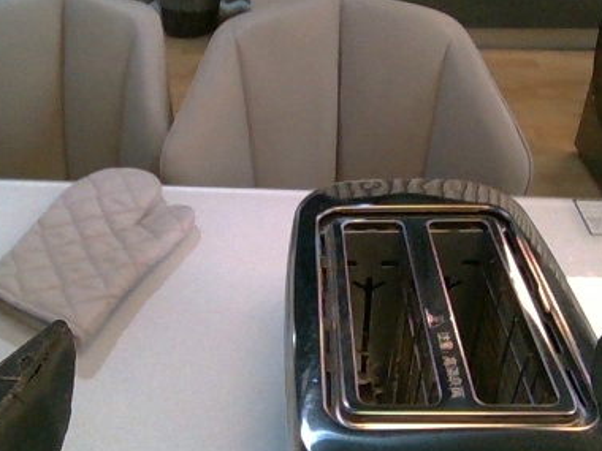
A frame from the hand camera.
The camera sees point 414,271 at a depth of 36.4 cm.
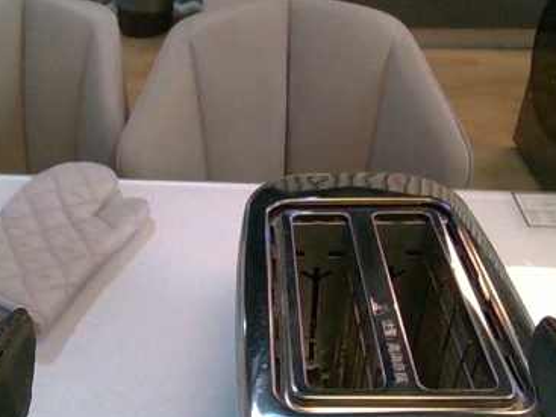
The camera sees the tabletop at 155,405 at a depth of 50.2 cm.
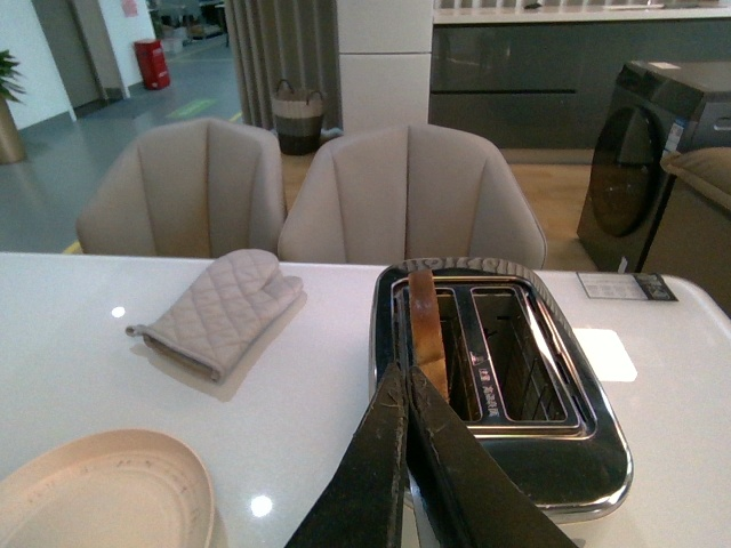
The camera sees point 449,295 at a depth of 40.3 cm.
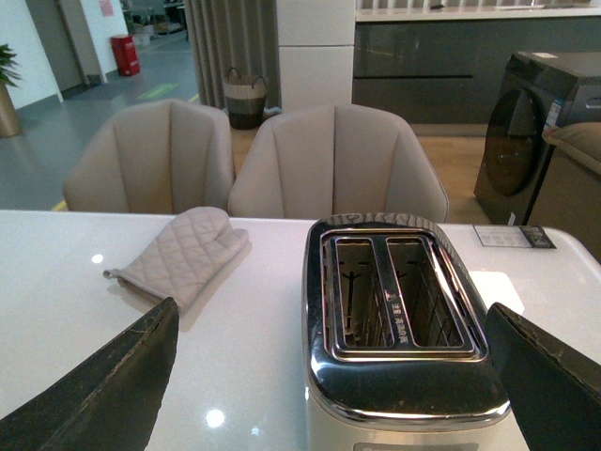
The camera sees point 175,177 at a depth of 100.9 cm.
